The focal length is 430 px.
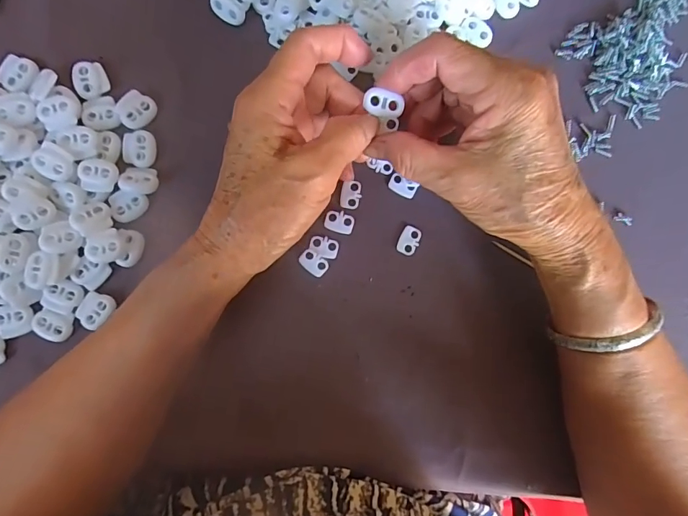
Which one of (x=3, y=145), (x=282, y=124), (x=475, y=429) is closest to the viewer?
(x=282, y=124)

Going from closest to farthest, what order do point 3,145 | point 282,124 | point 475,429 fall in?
point 282,124
point 3,145
point 475,429

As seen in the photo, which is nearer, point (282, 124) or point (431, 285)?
point (282, 124)

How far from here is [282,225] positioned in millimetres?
207

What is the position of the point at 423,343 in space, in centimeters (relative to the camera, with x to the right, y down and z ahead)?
(5.3, 5.7, 28.9)

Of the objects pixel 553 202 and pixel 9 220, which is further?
pixel 9 220

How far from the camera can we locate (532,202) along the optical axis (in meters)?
0.210

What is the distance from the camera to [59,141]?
0.250 metres

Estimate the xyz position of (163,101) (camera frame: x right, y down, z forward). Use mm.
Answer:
(-111, -96, 267)

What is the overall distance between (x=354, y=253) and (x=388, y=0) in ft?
0.531

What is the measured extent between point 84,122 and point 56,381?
150 mm

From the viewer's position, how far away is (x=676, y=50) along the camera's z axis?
309 mm

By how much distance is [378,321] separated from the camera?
28.6cm

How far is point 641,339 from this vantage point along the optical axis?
0.748ft

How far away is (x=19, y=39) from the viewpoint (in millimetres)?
258

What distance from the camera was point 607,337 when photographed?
0.753 ft

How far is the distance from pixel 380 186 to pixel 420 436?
0.167m

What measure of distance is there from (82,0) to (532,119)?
0.270m

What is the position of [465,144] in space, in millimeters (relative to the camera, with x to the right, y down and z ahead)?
(61, -57, 217)

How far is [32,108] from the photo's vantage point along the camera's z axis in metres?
0.250

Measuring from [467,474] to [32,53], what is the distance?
379 millimetres

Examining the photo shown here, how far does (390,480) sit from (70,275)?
9.32 inches

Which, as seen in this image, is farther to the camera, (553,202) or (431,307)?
(431,307)
